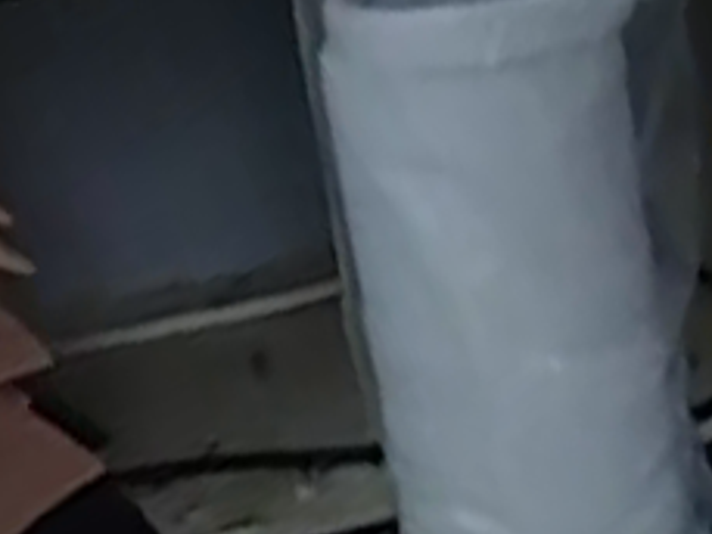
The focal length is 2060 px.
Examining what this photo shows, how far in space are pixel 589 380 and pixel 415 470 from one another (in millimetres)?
66

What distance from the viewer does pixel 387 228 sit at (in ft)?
1.99

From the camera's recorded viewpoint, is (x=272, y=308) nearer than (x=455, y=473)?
No

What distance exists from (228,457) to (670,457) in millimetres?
180

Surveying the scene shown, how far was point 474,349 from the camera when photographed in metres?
0.61

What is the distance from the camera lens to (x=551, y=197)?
0.58 metres

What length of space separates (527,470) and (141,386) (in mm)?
237

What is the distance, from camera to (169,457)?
0.74 m

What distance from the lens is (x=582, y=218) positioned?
0.59m

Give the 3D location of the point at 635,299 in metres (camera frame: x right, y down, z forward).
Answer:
(0.083, 0.010, 0.615)

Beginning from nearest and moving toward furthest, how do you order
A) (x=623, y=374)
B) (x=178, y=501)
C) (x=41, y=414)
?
(x=41, y=414) → (x=623, y=374) → (x=178, y=501)

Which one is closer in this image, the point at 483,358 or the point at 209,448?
the point at 483,358

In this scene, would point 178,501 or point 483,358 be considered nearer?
point 483,358

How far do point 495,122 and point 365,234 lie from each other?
72 millimetres

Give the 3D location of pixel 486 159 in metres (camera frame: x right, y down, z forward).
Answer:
(0.036, -0.029, 0.565)

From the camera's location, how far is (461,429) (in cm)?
62.2

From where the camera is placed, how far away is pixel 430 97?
0.56 meters

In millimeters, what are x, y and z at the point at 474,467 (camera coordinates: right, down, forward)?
(36, 60, 624)

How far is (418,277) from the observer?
60.7 cm

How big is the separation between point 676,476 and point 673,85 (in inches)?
4.72

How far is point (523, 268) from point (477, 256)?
0.045ft

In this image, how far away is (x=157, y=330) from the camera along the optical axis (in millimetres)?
885

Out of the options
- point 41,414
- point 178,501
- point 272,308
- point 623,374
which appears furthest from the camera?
point 272,308
